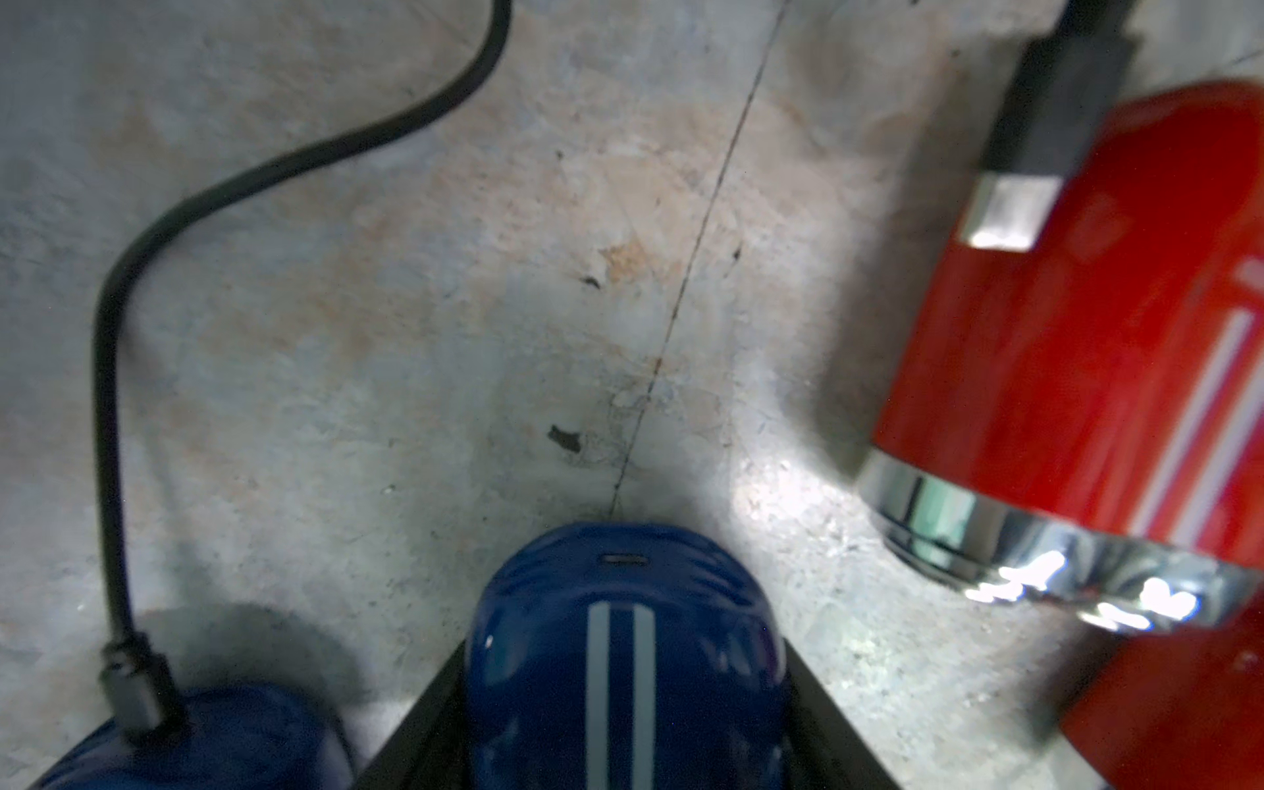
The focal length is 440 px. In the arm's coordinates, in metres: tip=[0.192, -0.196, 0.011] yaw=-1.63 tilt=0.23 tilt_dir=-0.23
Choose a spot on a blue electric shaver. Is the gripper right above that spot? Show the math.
Blue electric shaver: pixel (619, 601)
Going straight down, the gripper lands at: (623, 637)
Offset right in the image: about -0.002 m
Offset up in the image: about 0.029 m
Image right, in the arm's axes = (cos(yaw), sin(yaw)) = (cos(-1.63), sin(-1.63)) = (-0.059, -0.998)
Image up, in the arm's axes = (-sin(yaw), cos(yaw)) = (0.998, -0.059)
Move = offset right * image right + offset up * image up = -0.002 * (-0.059, -0.998) + 0.029 * (0.998, -0.059) = (0.029, 0.000) m
Goal = tip + move = (0.192, -0.196) + (0.029, 0.000) = (0.221, -0.196) m
Distance to move = sqrt(0.029^2 + 0.000^2) = 0.029 m
Lined up (within 0.02 m)? 0.029 >= 0.02, so no
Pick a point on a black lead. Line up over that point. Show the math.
Black lead: pixel (108, 410)
Going straight down, the gripper lands at: (623, 637)
Offset right in the image: about -0.093 m
Offset up in the image: about 0.052 m
Image right, in the arm's axes = (cos(yaw), sin(yaw)) = (cos(-1.63), sin(-1.63)) = (-0.059, -0.998)
Image up, in the arm's axes = (-sin(yaw), cos(yaw)) = (0.998, -0.059)
Move = offset right * image right + offset up * image up = -0.093 * (-0.059, -0.998) + 0.052 * (0.998, -0.059) = (0.057, 0.090) m
Goal = tip + move = (0.192, -0.196) + (0.057, 0.090) = (0.249, -0.106) m
Distance to move = sqrt(0.057^2 + 0.090^2) = 0.107 m
Lined up before moving (within 0.02 m)? 0.107 >= 0.02, so no
